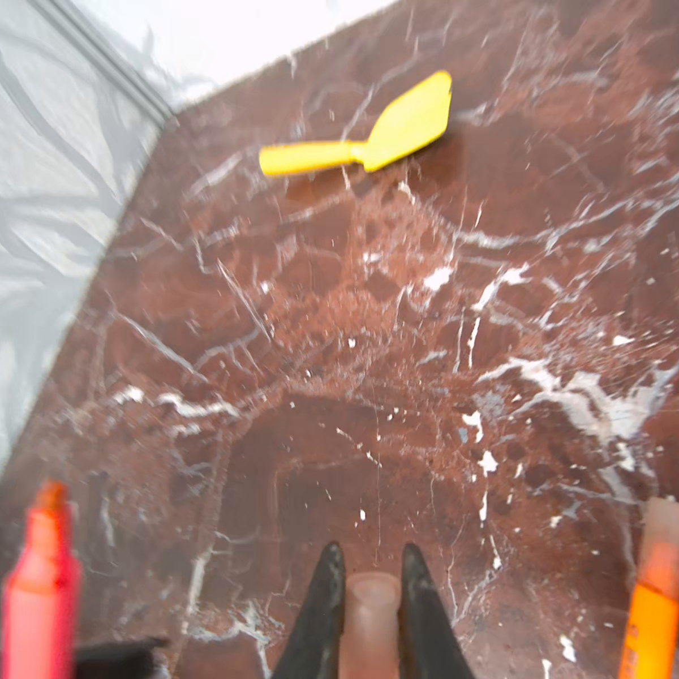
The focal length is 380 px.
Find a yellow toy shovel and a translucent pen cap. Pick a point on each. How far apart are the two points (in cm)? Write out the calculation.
Yellow toy shovel: pixel (412, 121), depth ≈ 33.2 cm
Translucent pen cap: pixel (669, 517), depth ≈ 16.4 cm
Offset across the image ≈ 26.6 cm
Depth offset = 33.2 − 16.4 = 16.8 cm
Total distance = √(offset across the image² + depth offset²) = √(26.6² + 16.8²) = 31.5 cm
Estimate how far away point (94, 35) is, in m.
0.603
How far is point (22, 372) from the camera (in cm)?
55.0
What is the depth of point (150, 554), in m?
0.309
